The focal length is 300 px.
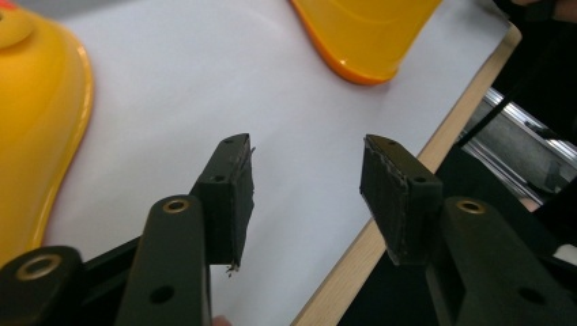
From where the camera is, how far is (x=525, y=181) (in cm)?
122.8

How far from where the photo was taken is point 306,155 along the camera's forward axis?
0.192 meters

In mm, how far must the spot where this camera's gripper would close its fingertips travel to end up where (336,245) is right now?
71

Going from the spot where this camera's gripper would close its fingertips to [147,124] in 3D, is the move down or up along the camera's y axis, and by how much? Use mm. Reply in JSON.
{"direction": "up", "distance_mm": 30}

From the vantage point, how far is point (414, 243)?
8.1 centimetres

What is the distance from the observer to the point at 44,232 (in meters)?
0.132

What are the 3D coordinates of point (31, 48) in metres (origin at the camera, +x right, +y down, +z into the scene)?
(-0.114, -0.051, 0.131)

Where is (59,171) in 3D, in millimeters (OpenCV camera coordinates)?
(-110, 4, 140)

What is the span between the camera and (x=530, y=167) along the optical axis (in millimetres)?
1278

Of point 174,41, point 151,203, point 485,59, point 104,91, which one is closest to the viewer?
point 151,203

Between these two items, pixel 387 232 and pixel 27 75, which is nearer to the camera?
pixel 387 232

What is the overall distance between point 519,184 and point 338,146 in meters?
1.363

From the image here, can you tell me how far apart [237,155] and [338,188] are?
0.106m

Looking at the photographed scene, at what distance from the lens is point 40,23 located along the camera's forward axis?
0.143m

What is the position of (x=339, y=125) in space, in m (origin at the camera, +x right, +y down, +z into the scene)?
(0.036, -0.027, 0.212)

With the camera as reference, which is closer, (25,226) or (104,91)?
(25,226)

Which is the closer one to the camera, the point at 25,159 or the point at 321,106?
the point at 25,159

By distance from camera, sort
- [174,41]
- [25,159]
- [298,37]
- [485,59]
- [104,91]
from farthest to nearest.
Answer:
1. [485,59]
2. [298,37]
3. [174,41]
4. [104,91]
5. [25,159]

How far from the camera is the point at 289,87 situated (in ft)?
0.707

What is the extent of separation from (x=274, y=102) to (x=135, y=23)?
0.111 meters

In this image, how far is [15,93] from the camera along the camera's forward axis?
12.1cm

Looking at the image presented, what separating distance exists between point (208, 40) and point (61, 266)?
0.194m

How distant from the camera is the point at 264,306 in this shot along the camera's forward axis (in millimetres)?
144

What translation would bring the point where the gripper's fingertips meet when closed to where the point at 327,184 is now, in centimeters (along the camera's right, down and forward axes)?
(1.5, 0.6, 7.3)

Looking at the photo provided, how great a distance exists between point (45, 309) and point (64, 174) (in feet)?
0.401

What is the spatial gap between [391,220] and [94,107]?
0.169 m

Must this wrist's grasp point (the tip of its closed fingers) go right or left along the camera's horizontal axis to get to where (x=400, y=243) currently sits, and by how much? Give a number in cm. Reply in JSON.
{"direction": "right", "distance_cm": 2.2}
